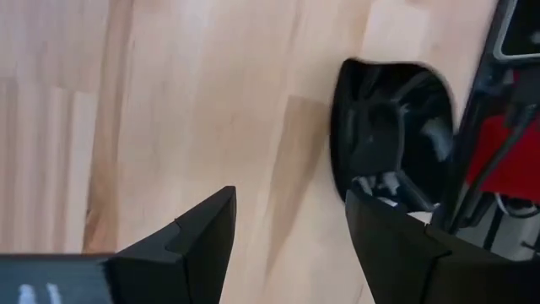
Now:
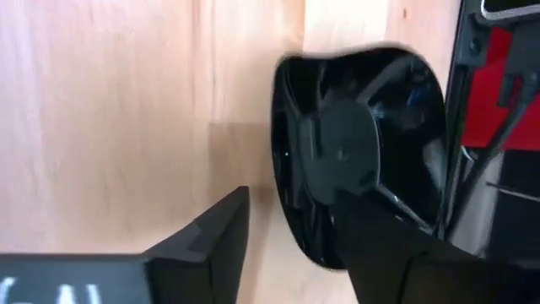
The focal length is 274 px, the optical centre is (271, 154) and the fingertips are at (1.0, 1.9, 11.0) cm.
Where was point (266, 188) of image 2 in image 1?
[317, 149]
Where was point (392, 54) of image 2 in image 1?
[417, 68]
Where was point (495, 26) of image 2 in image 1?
[508, 65]
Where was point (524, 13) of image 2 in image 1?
[528, 57]
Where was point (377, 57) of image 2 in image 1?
[407, 70]
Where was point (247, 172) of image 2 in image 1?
[307, 135]
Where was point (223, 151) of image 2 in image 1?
[294, 116]
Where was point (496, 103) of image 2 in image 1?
[501, 124]
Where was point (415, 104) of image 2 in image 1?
[430, 107]
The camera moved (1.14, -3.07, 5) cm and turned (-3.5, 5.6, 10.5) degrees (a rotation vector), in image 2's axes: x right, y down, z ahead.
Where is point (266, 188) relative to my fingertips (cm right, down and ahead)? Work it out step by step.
Same point in image 1: (317, 149)
Lens distortion: small
With the camera's turn undone = (317, 149) rotated by (3.5, -5.6, -10.5) degrees = (287, 127)
Parallax in y = 127 - 188 = -61 px
Pixels from centre = 127 - 154 = -27 px
Depth = (focal length · move down - pixels from centre · move ahead) / parallax = (274 · (-3.07) - (-27) · 5) / (-61) = (-841.18 - (-135)) / (-61) = -706.18 / (-61) = 11.6 cm
Right of the camera = (x - centre x) · depth / focal length = (266 - 271) · 11.6 / 274 = -0.2 cm
Down from the camera = (y - centre y) · depth / focal length = (188 - 154) · 11.6 / 274 = 1.4 cm
Offset = (right, down, depth) - fingertips = (-0.2, 1.4, 11.6) - (1.0, 1.9, 11.0) = (-1.2, -0.5, 0.6) cm
Between the fingers? maybe
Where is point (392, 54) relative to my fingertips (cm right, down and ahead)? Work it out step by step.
Same point in image 1: (417, 68)
Lens distortion: small, but the parallax is too slight for a reliable depth
Depth by eye ≈ 9.6 cm
Right of the camera = (x - centre x) · depth / focal length = (392 - 271) · 9.6 / 274 = 4.2 cm
Down from the camera = (y - centre y) · depth / focal length = (54 - 154) · 9.6 / 274 = -3.5 cm
Offset = (right, down, depth) - fingertips = (4.2, -3.5, 9.6) - (1.0, 1.9, 11.0) = (3.2, -5.4, -1.4) cm
Between the fingers? no
